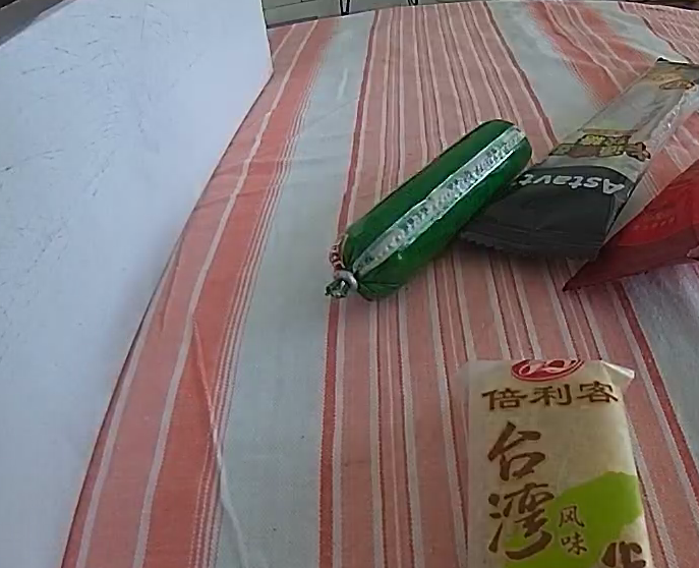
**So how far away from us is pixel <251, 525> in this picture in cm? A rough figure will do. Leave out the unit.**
13

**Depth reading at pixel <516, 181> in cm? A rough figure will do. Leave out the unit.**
20

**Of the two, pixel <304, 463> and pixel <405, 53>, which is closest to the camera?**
pixel <304, 463>

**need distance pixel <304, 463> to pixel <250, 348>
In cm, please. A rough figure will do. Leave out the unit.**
4

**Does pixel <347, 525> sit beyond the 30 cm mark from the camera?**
No.

